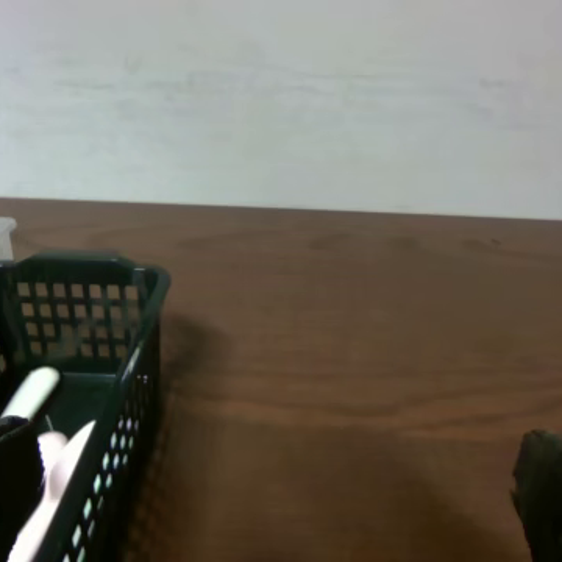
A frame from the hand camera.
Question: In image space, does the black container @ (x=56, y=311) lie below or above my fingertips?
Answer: Above.

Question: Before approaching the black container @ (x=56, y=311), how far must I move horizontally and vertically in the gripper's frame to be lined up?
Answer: Left by 14.7 cm and down by 9.0 cm.

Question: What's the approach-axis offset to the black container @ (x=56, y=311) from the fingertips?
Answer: 22.7 cm.

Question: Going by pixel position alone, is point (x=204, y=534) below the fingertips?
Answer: Yes.

